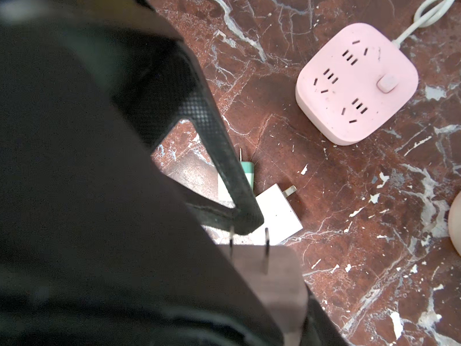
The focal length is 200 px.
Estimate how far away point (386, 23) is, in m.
0.224
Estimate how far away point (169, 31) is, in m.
0.063
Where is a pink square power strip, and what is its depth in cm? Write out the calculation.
Location: (358, 81)
Edge pixels: (319, 50), (388, 118)
Apparent span = √((388 - 319)² + (118 - 50)²) = 97 px
Actual span ≈ 9.7 cm
Distance from the camera = focal length · actual span / apparent span = 200 · 9.7 / 97 = 20.0 cm
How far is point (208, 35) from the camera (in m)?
0.268
